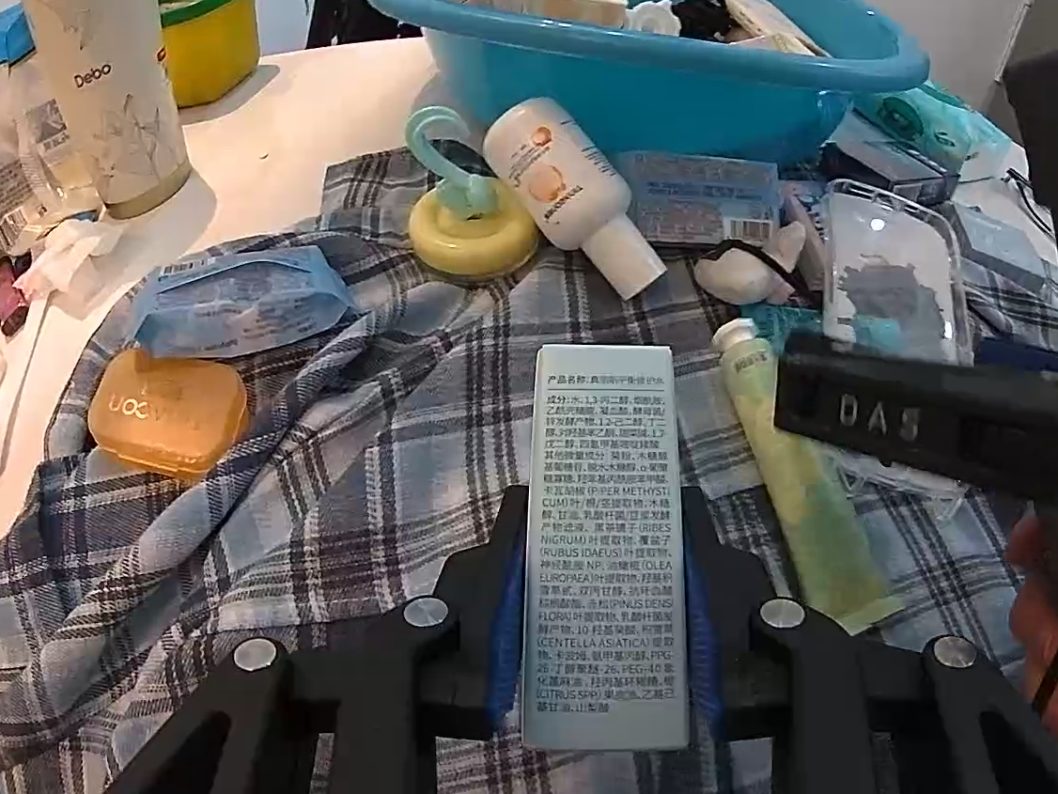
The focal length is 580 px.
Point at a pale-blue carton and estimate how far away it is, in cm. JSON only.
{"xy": [605, 547], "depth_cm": 9.8}
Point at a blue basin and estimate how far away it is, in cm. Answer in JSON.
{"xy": [511, 68], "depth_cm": 23.7}
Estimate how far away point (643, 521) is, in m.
0.101
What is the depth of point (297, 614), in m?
0.131
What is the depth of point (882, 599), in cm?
15.6
